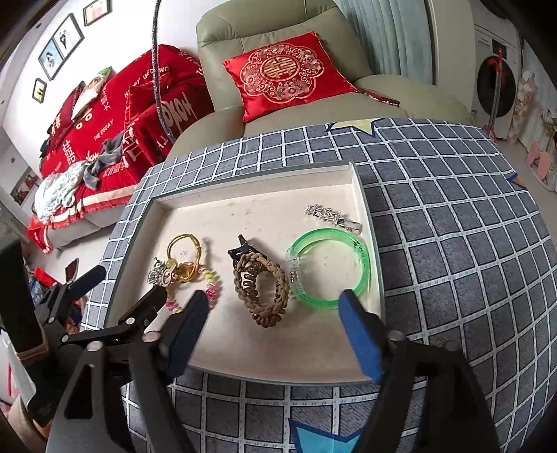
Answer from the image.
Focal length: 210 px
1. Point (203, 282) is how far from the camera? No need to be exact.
About 218 millimeters.
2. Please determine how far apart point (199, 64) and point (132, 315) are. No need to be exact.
About 1537 millimeters.
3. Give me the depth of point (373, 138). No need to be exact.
About 279 millimeters.
